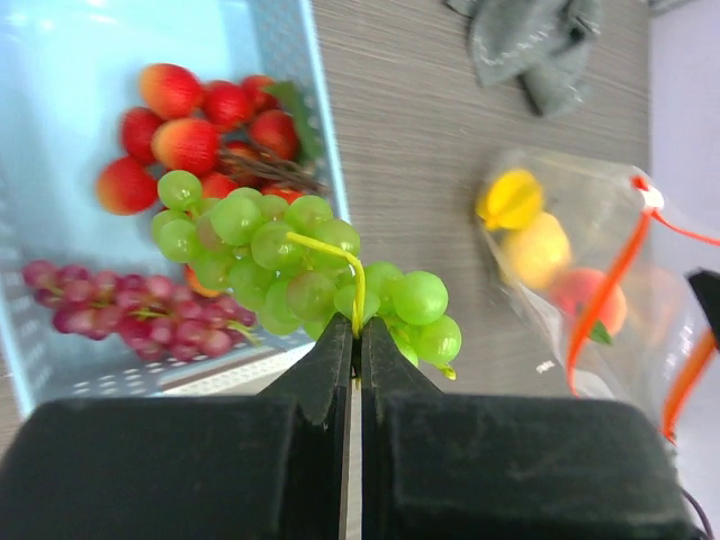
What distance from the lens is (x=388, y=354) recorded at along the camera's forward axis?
0.341 feet

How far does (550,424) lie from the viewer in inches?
1.30

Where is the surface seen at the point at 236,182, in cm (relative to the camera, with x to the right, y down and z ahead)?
(-8.4, -6.0, 29.9)

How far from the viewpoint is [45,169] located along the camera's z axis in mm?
290

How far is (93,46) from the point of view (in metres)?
0.305

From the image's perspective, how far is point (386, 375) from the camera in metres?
0.091

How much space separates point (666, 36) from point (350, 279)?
87.9 centimetres

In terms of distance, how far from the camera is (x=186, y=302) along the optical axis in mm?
302

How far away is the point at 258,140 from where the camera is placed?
31.4cm

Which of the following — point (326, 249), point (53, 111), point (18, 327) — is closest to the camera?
point (326, 249)

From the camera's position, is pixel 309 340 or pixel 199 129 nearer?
pixel 199 129

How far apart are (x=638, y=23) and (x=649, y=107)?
0.433 feet

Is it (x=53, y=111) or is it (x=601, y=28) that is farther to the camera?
(x=601, y=28)

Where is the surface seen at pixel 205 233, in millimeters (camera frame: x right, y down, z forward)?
(-63, -16, 178)

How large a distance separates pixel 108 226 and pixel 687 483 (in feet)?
3.086

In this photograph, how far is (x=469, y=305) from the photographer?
49.7cm

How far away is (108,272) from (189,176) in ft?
0.413

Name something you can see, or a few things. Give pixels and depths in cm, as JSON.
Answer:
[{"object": "grey cloth", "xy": [529, 46], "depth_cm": 49.9}]
